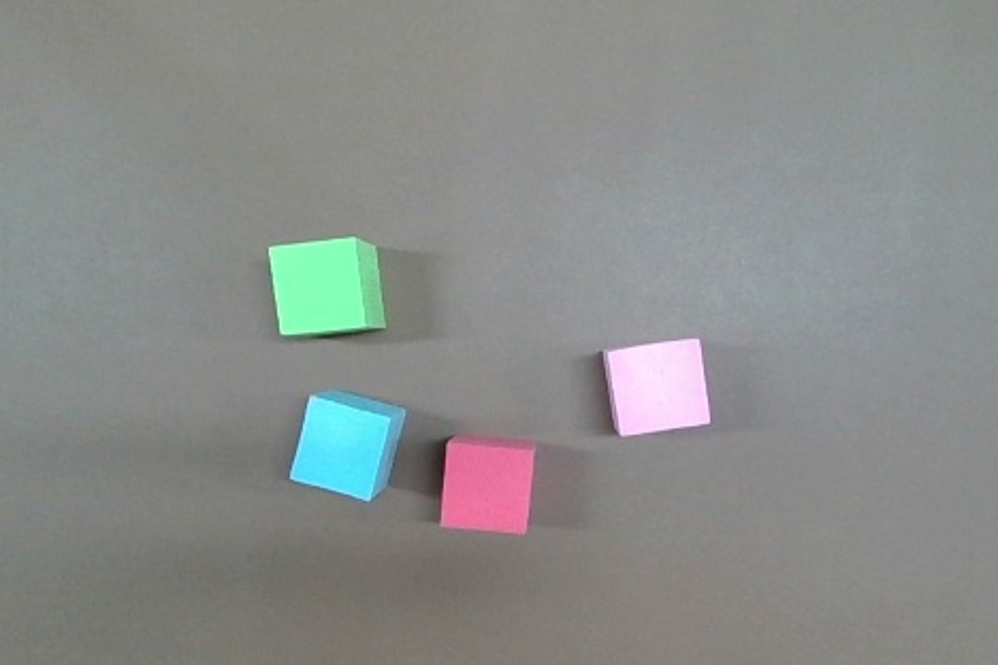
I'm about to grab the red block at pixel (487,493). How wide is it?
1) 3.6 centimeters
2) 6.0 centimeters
2)
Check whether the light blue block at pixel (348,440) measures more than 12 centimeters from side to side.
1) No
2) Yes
1)
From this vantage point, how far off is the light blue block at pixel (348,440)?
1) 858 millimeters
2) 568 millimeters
2)
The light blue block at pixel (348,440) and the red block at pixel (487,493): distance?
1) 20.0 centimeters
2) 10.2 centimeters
2)
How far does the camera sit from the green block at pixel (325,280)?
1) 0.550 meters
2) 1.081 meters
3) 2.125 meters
1)
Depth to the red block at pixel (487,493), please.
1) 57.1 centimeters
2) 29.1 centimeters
1)
